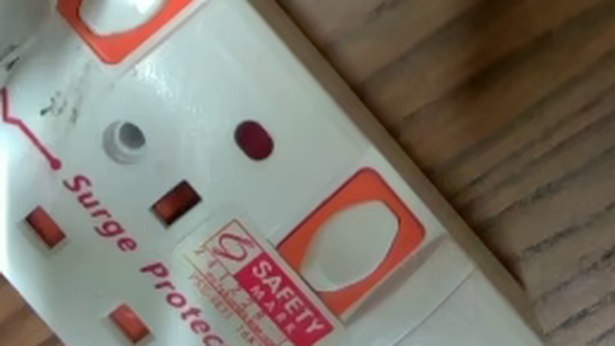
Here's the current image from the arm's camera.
Along the camera's viewing axis, the point at (375, 130) is 135 millimetres out.
A straight line from the point at (101, 82) to the socket seen at (201, 215) would be 27 millimetres long.
The camera's distance to the socket seen at (201, 215) comes out to 128 millimetres.
The estimated depth of the point at (101, 82) from the camera is 122 millimetres.
